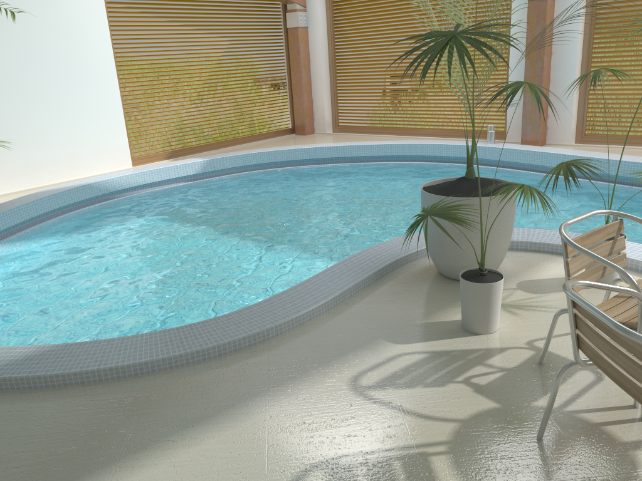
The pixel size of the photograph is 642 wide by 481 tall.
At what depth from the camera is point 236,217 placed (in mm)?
6942

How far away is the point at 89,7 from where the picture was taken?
8357 millimetres

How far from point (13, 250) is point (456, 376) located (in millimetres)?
5376

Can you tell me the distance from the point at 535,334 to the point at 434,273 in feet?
3.50

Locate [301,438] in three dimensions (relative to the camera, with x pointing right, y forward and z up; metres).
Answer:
(-0.08, 2.43, -0.86)

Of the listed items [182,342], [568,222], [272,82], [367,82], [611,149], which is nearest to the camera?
[568,222]

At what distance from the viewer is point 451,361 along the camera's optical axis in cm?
295

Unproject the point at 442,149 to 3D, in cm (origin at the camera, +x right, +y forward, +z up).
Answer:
(204, 931, 153)

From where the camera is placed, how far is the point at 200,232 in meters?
6.41

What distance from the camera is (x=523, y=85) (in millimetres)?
2879

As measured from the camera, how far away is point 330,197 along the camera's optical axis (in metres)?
7.63

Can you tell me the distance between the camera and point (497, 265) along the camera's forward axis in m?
3.91

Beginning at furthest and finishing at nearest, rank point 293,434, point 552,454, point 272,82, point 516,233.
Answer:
point 272,82 → point 516,233 → point 293,434 → point 552,454

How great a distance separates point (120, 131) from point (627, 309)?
8.23 meters

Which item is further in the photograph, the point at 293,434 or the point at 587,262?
the point at 587,262

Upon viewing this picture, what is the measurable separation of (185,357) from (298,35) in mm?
9584

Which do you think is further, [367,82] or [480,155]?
[367,82]

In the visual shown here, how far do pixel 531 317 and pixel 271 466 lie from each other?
1.90m

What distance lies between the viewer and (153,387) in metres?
2.88

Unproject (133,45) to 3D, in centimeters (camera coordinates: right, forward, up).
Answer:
(-528, 1569, 551)

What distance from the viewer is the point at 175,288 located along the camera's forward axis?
485 centimetres

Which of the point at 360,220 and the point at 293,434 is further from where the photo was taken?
the point at 360,220

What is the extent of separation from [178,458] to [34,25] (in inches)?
297
